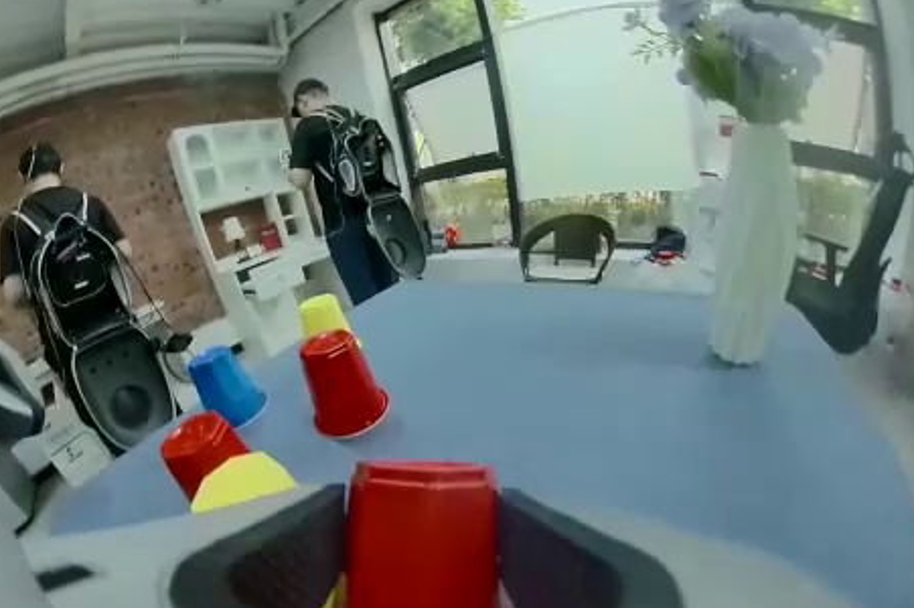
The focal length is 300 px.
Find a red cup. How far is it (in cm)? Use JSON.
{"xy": [347, 396], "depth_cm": 25.3}
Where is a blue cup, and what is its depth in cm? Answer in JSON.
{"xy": [225, 390], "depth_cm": 28.9}
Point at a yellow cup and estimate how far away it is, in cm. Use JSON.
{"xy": [252, 475], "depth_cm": 12.9}
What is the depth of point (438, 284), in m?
0.602
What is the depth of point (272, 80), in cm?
229.3
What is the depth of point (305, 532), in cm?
7.2
